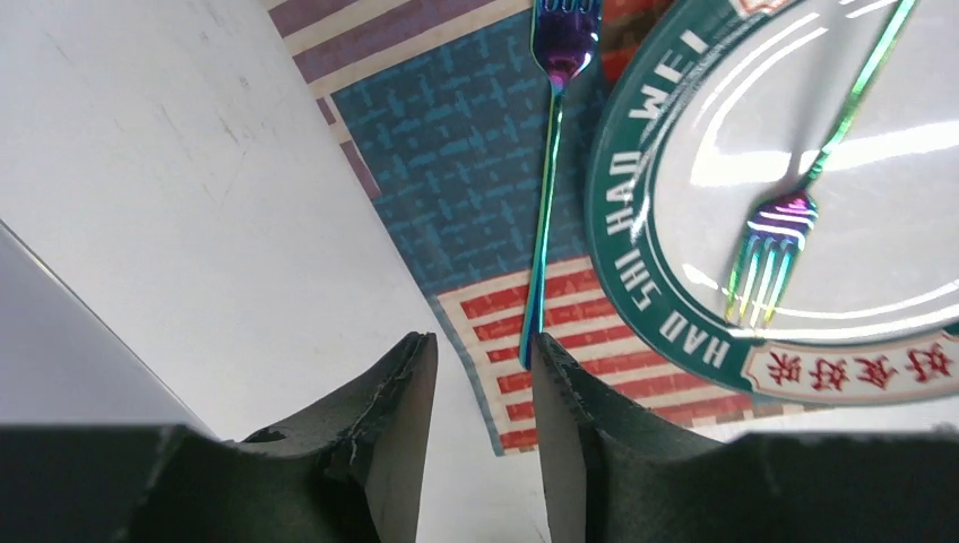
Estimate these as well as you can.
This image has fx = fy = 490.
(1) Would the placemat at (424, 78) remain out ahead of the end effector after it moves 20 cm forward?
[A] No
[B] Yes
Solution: [A]
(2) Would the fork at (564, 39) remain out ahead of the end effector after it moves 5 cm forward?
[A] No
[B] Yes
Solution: [B]
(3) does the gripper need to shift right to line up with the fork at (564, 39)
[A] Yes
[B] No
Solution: [A]
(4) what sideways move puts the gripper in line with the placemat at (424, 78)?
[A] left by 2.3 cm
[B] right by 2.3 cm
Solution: [A]
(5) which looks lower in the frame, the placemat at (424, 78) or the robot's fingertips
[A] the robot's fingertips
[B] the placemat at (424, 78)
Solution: [A]
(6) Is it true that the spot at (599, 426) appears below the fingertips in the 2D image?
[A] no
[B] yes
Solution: [B]
